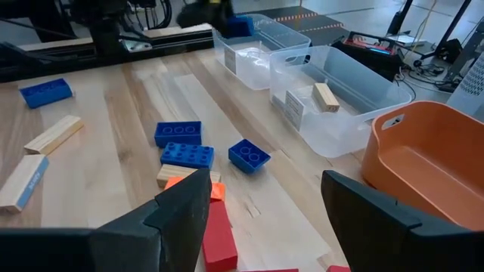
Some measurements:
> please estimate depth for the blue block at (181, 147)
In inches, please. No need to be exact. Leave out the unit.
13
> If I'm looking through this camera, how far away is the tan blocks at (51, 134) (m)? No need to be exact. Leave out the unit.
0.34
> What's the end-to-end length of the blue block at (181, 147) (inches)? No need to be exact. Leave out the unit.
3
